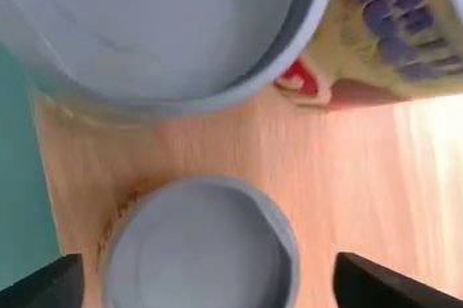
the far-corner can ahead of fingertips along the gripper's pointing direction = 0.005 metres
required lateral move for the far-corner can = right
EE vertical move in image to aim at the far-corner can = up
